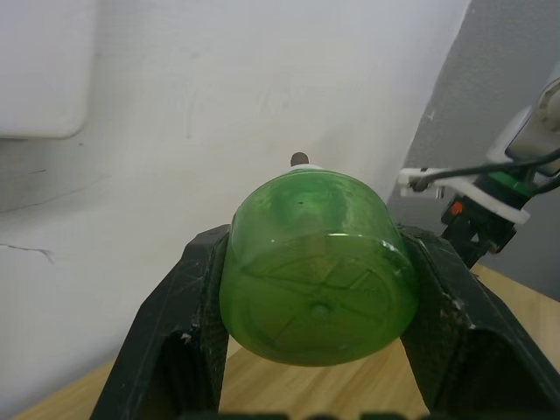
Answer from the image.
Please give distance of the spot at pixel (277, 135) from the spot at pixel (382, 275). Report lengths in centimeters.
Looks like 29.5 centimeters.
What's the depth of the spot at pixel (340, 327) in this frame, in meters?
Around 0.071 meters.
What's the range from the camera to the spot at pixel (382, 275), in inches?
I'd estimate 2.6 inches.
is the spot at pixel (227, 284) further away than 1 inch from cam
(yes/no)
Yes
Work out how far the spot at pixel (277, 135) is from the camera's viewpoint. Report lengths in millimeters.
The depth is 348 millimeters.
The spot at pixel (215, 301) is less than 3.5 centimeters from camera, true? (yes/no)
No
